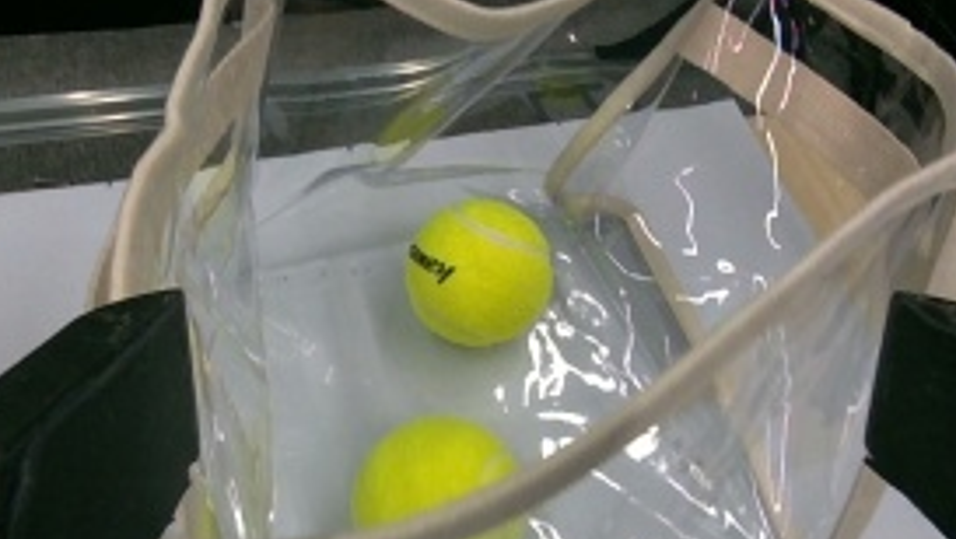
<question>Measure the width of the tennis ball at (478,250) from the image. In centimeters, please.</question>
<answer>6.4 centimeters</answer>
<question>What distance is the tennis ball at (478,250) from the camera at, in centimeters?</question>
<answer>32.8 centimeters</answer>
